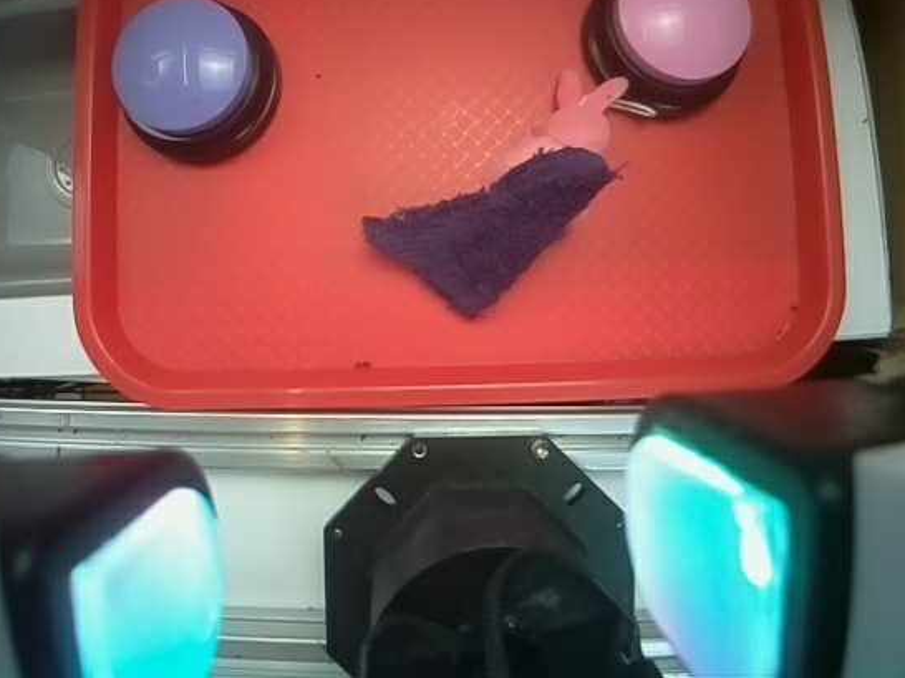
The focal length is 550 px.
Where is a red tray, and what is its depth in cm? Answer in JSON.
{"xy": [423, 330], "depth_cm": 29.6}
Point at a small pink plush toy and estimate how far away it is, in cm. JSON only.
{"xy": [580, 111], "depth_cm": 29.0}
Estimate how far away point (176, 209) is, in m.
0.296
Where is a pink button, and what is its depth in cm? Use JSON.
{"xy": [683, 19], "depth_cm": 27.3}
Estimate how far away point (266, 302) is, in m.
0.294
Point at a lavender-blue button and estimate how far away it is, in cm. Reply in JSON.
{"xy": [183, 62], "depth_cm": 26.5}
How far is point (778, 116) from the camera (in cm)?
30.6
